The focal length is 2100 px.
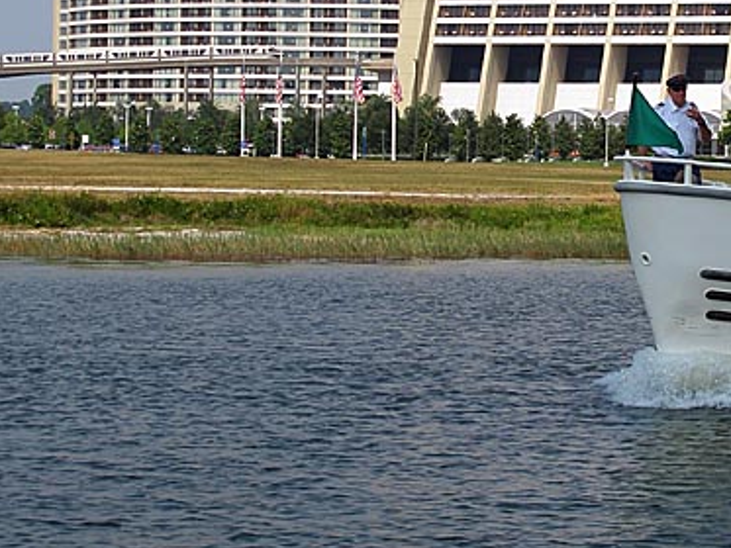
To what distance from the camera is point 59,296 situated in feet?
135

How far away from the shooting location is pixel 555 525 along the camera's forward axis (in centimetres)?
1856

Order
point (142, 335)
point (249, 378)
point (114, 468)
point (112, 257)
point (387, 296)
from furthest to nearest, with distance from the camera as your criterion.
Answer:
point (112, 257)
point (387, 296)
point (142, 335)
point (249, 378)
point (114, 468)

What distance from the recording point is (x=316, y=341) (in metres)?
33.0

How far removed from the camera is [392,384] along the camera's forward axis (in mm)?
27673

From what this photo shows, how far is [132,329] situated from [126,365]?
198 inches

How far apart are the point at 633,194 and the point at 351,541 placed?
6.70 m

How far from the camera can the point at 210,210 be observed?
62.2m

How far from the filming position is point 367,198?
7475cm

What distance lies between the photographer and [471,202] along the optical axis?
252 feet

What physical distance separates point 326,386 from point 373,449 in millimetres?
5111

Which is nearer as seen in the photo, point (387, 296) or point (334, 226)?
point (387, 296)

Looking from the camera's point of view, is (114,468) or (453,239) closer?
(114,468)

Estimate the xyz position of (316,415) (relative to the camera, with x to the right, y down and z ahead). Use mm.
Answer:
(-567, 1660, 24900)

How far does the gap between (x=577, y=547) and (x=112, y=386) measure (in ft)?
36.7

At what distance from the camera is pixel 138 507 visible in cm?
1948

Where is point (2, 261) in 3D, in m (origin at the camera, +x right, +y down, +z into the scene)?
(-8.64, -0.33, 51.17)

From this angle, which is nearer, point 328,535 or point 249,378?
point 328,535

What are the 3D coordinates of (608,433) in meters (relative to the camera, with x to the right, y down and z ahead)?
(2.68, 1.77, 23.23)

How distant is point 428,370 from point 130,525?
35.9 ft

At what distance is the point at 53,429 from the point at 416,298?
18.4m

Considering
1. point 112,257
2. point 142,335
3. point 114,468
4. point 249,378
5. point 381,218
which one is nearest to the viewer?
point 114,468

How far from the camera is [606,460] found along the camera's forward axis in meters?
21.6
